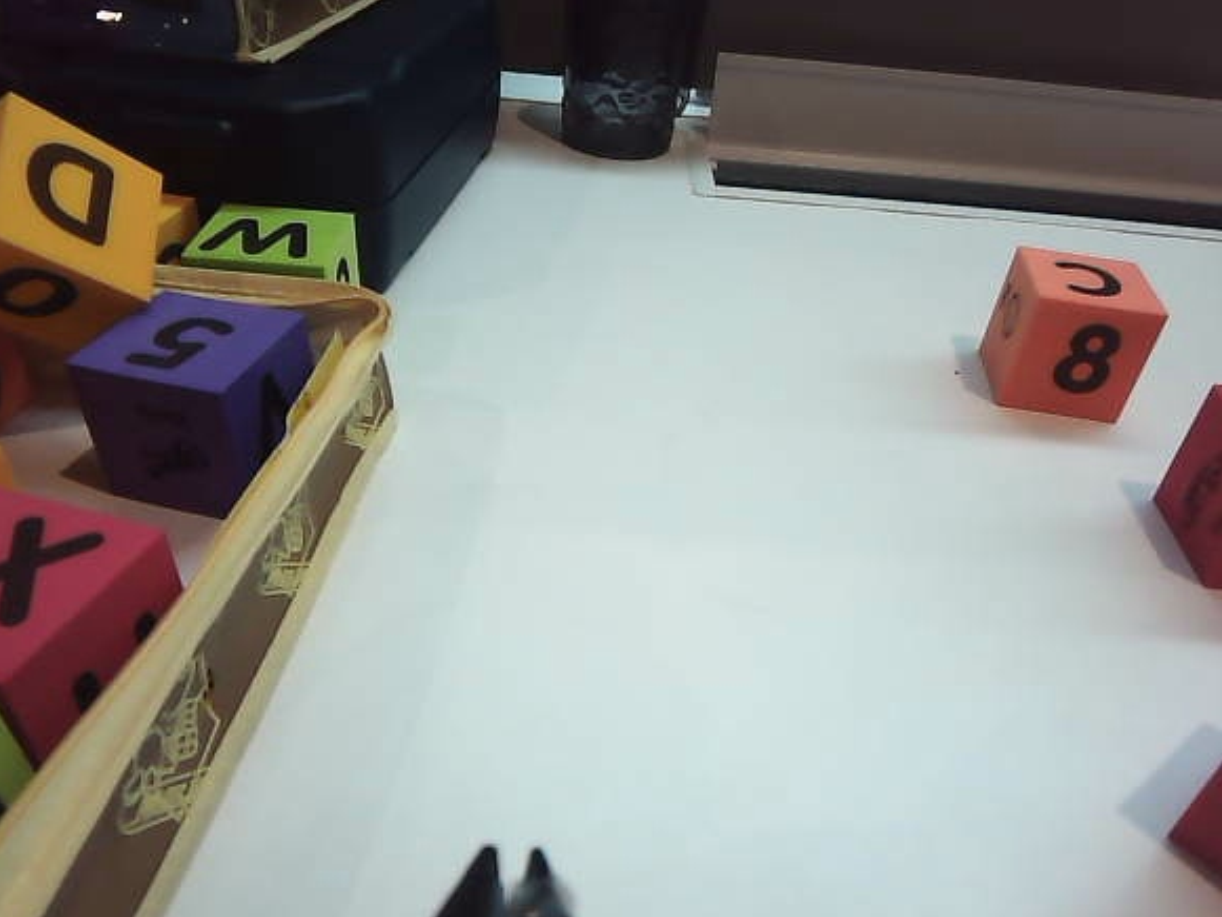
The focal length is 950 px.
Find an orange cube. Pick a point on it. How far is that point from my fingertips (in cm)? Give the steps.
Where the fingertips would meet: at (509, 885), depth ≈ 9.5 cm
Orange cube: at (1077, 320), depth ≈ 37.8 cm
Forward = object depth - fingertip depth = 37.8 - 9.5 = 28.3 cm
Right of the fingertips ≈ 19.6 cm
Down from the fingertips ≈ -11.0 cm
Total distance = sqrt(forward^2 + right^2 + down^2) = sqrt(28.3^2 + 19.6^2 + (-11.0)^2) = 36.1 cm
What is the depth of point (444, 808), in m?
0.23
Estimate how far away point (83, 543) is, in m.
0.22
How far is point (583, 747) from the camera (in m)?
0.25
